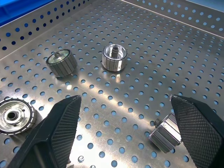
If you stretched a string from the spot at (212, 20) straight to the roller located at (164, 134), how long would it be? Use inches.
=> roughly 11.2 inches
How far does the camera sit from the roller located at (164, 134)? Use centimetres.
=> The depth is 13.5 centimetres.
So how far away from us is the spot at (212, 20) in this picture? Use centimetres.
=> The spot at (212, 20) sits about 28.4 centimetres away.
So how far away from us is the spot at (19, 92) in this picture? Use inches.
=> Roughly 7.6 inches.
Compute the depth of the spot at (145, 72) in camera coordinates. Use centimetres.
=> About 22.9 centimetres from the camera.
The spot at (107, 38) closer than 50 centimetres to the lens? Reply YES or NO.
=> YES
